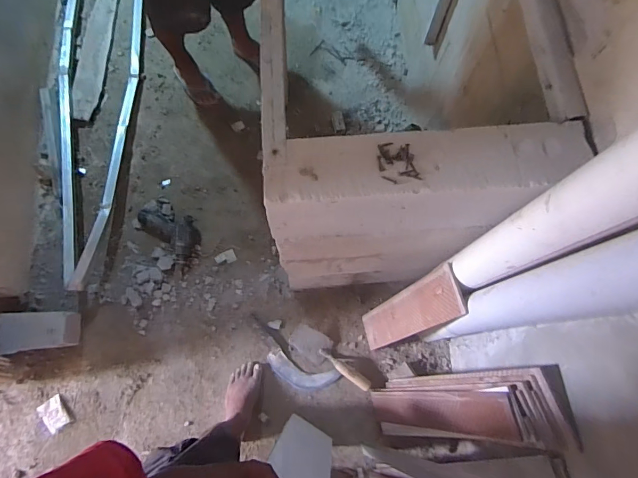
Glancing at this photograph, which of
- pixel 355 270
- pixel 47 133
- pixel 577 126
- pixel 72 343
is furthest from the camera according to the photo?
pixel 47 133

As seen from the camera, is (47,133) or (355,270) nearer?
(355,270)

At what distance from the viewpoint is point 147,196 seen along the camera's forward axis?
1.462 metres

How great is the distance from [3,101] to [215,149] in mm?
685

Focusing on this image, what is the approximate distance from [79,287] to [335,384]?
91.8cm

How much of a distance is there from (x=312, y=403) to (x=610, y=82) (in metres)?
1.135

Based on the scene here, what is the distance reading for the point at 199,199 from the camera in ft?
4.854

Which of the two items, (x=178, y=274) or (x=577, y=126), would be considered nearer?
(x=577, y=126)

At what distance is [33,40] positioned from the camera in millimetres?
1487

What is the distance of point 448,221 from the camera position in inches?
29.26

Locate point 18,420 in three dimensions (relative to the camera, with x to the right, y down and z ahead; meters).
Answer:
(-0.988, 0.596, 1.271)

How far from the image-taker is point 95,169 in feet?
5.016

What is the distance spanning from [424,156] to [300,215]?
21.6 centimetres

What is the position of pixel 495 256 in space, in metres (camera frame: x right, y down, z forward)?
(0.326, 0.033, 0.715)

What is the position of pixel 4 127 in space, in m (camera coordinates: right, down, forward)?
(-1.030, -0.365, 1.267)

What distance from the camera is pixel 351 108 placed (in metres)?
1.589

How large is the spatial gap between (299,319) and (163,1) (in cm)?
107.5

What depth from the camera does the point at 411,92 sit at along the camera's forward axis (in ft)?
5.279

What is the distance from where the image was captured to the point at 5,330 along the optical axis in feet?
4.085

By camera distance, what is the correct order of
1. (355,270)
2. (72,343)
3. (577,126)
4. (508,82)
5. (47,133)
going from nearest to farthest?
(577,126), (508,82), (355,270), (72,343), (47,133)

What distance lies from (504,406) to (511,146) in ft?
1.489

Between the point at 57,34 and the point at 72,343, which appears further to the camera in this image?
the point at 57,34

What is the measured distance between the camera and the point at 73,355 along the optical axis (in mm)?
1333
